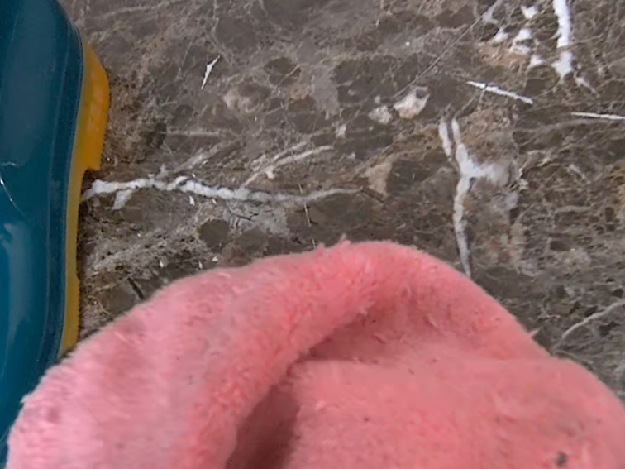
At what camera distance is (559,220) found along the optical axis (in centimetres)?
23.9

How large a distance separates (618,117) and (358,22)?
0.13 meters

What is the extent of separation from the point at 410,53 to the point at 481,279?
109 mm

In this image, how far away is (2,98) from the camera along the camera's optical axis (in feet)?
0.85

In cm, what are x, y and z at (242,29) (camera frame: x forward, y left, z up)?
(31.1, 3.7, 9.8)

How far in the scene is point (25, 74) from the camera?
0.27 meters

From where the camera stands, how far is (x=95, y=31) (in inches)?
13.32

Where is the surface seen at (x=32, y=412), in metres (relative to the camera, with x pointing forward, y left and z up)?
(0.100, 0.052, -0.031)

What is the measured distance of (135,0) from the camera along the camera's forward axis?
0.34 meters

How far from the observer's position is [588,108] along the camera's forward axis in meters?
0.25

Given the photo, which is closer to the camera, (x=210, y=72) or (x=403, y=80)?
(x=403, y=80)

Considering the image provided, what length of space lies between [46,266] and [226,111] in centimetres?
11.5

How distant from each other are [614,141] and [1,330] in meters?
0.28

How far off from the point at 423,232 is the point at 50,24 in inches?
7.93

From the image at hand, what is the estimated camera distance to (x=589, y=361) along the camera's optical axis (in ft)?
0.72

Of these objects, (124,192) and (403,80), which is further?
(124,192)

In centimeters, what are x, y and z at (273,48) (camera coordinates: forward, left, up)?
(30.2, 2.0, 8.7)

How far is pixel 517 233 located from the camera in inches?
9.51

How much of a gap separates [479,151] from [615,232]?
6.5 cm

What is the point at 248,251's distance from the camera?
0.895ft
